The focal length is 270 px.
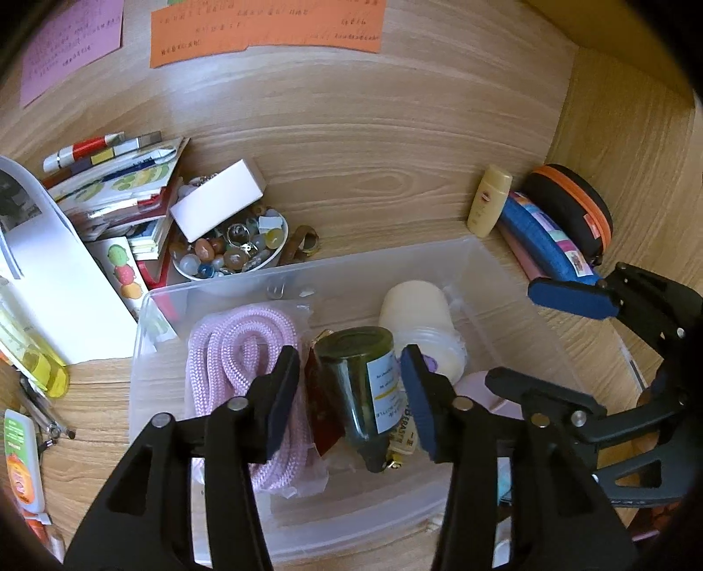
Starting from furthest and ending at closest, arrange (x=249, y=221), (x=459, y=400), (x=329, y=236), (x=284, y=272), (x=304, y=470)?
1. (x=329, y=236)
2. (x=249, y=221)
3. (x=284, y=272)
4. (x=304, y=470)
5. (x=459, y=400)

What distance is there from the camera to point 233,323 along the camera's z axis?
0.512 feet

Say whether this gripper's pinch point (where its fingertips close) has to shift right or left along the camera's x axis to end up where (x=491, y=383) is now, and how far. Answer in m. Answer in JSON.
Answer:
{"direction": "right", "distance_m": 0.064}

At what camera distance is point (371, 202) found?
1.018ft

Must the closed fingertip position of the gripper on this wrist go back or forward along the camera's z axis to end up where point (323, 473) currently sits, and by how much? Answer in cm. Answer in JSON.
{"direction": "back", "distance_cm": 2.0}

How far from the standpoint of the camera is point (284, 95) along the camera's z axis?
7.66 inches

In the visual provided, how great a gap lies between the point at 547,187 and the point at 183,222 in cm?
42.4

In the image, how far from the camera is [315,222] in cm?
30.3

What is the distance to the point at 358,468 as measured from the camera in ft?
0.500

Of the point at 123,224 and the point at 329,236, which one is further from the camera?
the point at 329,236

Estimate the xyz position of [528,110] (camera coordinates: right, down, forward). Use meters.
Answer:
(0.247, -0.243, 0.259)

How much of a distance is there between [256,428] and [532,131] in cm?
45.6

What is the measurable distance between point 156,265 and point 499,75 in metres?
0.408

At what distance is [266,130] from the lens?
21.4 cm

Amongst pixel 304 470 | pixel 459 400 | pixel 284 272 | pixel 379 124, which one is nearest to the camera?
pixel 459 400

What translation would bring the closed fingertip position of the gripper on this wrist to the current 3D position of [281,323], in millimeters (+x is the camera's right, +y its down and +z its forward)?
(-42, -11, 28)

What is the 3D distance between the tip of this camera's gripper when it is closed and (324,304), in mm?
77

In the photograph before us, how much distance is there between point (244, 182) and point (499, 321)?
0.884 ft

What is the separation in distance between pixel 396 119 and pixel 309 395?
0.874 ft

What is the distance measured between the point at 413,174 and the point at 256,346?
26.1 cm

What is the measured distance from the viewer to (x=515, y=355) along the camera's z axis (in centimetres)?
22.2

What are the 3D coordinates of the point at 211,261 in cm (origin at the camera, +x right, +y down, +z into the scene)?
(-11.0, -1.8, 19.3)

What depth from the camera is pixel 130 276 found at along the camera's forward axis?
0.148m

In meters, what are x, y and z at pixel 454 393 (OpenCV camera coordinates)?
(0.035, 0.037, 0.082)

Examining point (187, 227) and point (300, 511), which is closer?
point (300, 511)

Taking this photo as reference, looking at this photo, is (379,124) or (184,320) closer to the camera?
(184,320)

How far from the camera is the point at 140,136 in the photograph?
14.1cm
